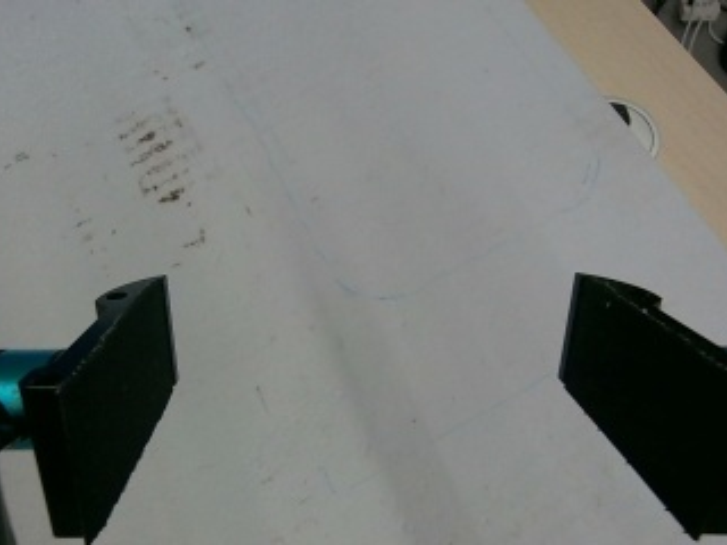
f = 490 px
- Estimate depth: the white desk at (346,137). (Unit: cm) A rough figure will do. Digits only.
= 30
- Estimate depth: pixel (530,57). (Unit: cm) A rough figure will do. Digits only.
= 33
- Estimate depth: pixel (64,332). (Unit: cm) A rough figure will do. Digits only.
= 26
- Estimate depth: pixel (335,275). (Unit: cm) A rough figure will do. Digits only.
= 27
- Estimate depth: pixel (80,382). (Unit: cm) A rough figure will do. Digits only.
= 6
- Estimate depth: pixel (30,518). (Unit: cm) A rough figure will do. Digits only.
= 23
